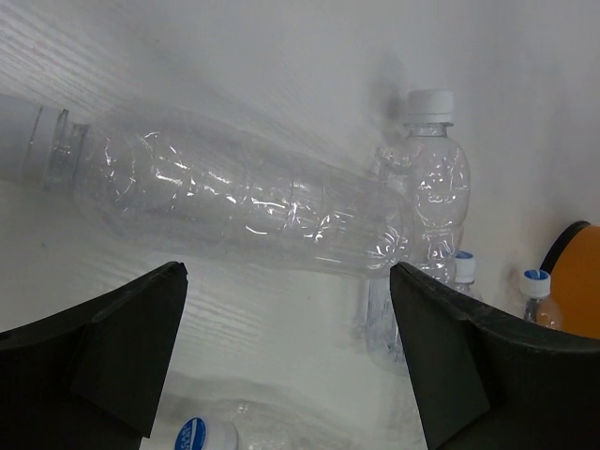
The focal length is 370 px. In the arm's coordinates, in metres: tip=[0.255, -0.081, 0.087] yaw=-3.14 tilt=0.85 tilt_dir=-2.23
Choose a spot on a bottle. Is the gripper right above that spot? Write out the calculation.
Bottle: at (175, 182)
Going straight down, the gripper lands at: (213, 230)
Gap right in the picture: about -0.020 m
Gap up in the picture: about 0.030 m
Picture right, in the arm's axes = (cos(yaw), sin(yaw)) = (cos(-3.14), sin(-3.14)) = (-1.000, -0.002)
Picture up, in the arm's axes = (-sin(yaw), cos(yaw)) = (0.002, -1.000)
Move = gap right * picture right + gap up * picture up = -0.020 * (-1.000, -0.002) + 0.030 * (0.002, -1.000) = (0.020, -0.030) m
Target = tip + move = (0.255, -0.081) + (0.020, -0.030) = (0.275, -0.111) m
Length of the move = sqrt(0.020^2 + (-0.030)^2) = 0.036 m
Lined up (within 0.02 m)? 0.036 >= 0.02, so no
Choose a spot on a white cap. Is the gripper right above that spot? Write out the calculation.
White cap: at (429, 105)
Going straight down, the gripper lands at: (213, 230)
Gap right in the picture: about 0.134 m
Gap up in the picture: about 0.072 m
Picture right, in the arm's axes = (cos(yaw), sin(yaw)) = (cos(-3.14), sin(-3.14)) = (-1.000, -0.002)
Picture up, in the arm's axes = (-sin(yaw), cos(yaw)) = (0.002, -1.000)
Move = gap right * picture right + gap up * picture up = 0.134 * (-1.000, -0.002) + 0.072 * (0.002, -1.000) = (-0.134, -0.072) m
Target = tip + move = (0.255, -0.081) + (-0.134, -0.072) = (0.121, -0.153) m
Length of the move = sqrt((-0.134)^2 + (-0.072)^2) = 0.152 m
Lined up (within 0.02 m)? 0.152 >= 0.02, so no
